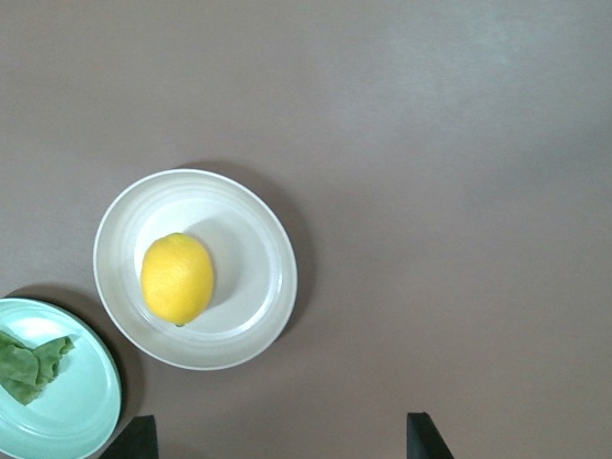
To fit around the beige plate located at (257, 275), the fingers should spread 197 millimeters.
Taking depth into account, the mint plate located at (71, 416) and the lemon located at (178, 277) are 251 millimeters apart.
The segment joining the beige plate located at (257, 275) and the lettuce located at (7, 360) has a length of 288 millimeters.
